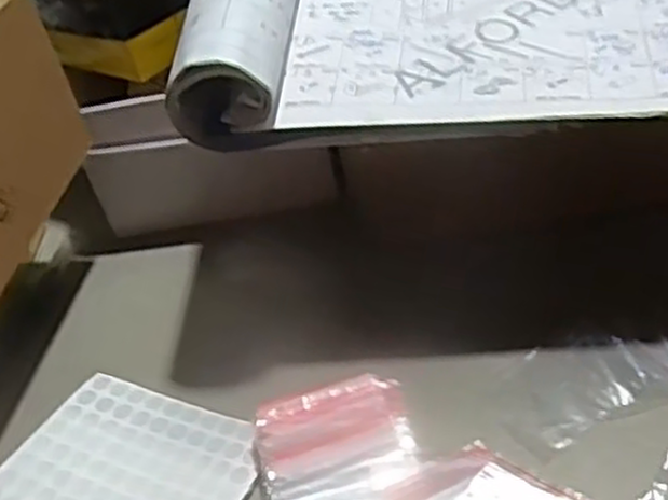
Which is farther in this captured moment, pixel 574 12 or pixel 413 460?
pixel 574 12

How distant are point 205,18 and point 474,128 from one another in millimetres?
140

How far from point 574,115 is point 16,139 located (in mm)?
287

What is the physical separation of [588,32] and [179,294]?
29.0cm

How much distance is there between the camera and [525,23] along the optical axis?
460 millimetres

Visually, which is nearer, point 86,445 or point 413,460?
point 413,460

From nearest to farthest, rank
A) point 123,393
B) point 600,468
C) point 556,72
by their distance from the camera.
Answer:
point 600,468 → point 556,72 → point 123,393

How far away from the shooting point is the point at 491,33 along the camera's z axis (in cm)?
45.6

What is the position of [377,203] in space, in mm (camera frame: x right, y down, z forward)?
(30, -31, 577)

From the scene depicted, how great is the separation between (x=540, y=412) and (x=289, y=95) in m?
0.203

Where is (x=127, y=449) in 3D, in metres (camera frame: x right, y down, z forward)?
(-0.105, 0.104, 0.437)

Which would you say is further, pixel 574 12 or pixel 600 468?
pixel 574 12

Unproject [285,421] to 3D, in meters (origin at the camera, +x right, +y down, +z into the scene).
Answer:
(-0.023, 0.083, 0.401)

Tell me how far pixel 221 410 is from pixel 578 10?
293mm

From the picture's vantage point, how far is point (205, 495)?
404 mm

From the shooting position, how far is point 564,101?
0.400 m

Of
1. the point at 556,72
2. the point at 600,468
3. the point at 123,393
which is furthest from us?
the point at 123,393

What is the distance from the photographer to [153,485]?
41.8 cm

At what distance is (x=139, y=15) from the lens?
0.531m

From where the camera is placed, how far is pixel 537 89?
1.344 feet

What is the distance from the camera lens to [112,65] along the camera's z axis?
0.560 metres

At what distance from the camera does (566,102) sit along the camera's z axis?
0.400 meters

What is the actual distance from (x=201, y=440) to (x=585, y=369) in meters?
0.203
